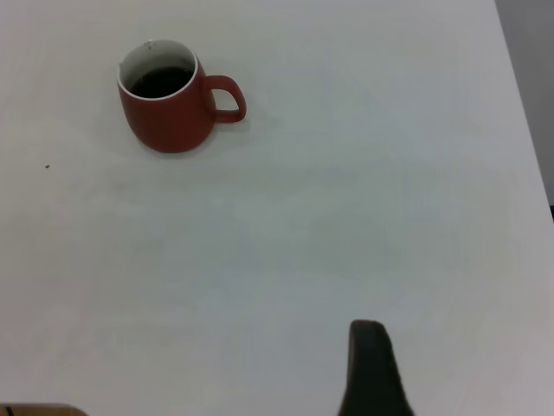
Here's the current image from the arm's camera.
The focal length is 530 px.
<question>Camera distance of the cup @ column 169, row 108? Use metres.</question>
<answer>approx. 0.525 metres</answer>
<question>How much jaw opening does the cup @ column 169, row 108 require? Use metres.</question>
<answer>approx. 0.095 metres</answer>
